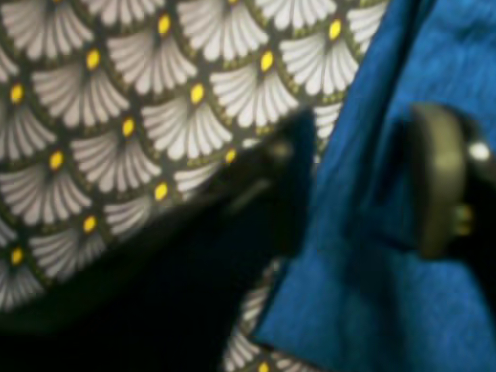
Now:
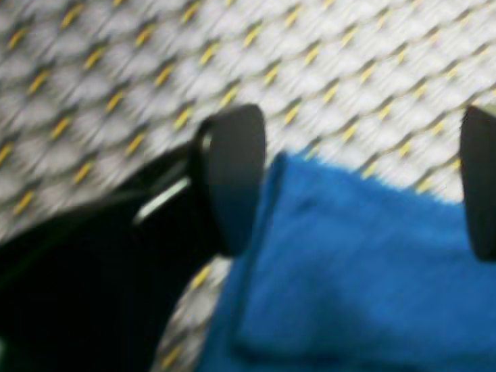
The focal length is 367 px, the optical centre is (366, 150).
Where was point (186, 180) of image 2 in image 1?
on the gripper
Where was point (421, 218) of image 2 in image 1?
out of view
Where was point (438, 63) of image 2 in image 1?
out of view
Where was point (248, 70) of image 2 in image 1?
out of view
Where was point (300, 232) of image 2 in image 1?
[459, 74]
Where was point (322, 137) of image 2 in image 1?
out of view
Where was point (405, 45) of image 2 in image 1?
out of view
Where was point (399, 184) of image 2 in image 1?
out of view
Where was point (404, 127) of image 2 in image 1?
out of view
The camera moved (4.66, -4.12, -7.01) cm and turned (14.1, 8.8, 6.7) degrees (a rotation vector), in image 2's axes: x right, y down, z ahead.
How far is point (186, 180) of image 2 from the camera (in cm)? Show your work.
Same point in image 1: it moves with the camera, so can't triangulate
Depth: about 7.8 cm
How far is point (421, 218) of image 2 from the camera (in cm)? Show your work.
Same point in image 1: out of view, so can't triangulate
Depth: about 23.1 cm
